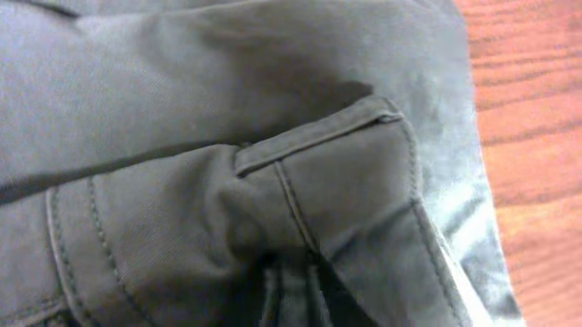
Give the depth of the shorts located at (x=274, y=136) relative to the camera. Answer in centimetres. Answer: Depth: 11.5 centimetres.
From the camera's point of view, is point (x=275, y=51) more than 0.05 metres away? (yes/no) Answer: yes
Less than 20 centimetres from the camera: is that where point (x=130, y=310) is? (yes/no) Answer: yes
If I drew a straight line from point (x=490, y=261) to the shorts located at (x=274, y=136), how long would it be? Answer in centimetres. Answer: They're about 10.5 centimetres apart.
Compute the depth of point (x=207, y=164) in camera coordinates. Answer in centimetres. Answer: Maybe 10.6 centimetres.
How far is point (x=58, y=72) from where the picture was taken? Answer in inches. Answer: 4.0 inches or so.
